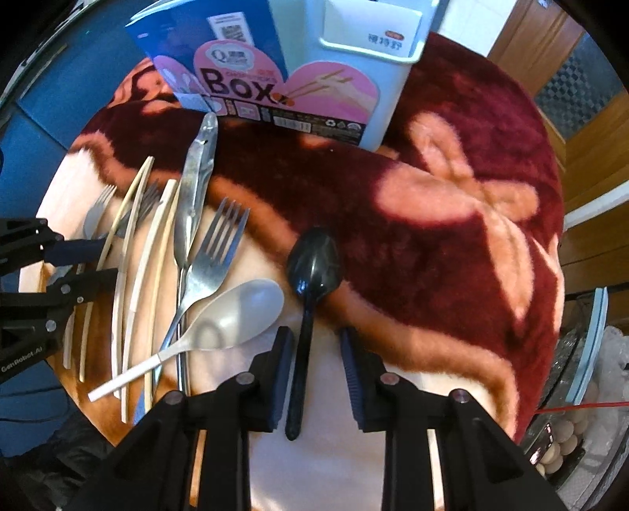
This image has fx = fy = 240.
Are the camera and the bare blanket at pixel 452,220 separated by more than 30cm?
=> No
I want to know how far the black spoon at pixel 311,271 is from the camera.
=> Roughly 11.7cm
How far away from the viewer does the grey spoon at pixel 232,314 sit?
=> Roughly 11.7cm
Find the distance between the surface at 217,323 and the camera.
=> Roughly 11.7cm
How far back from the lens is the surface at 244,236?
=> Roughly 13.0cm
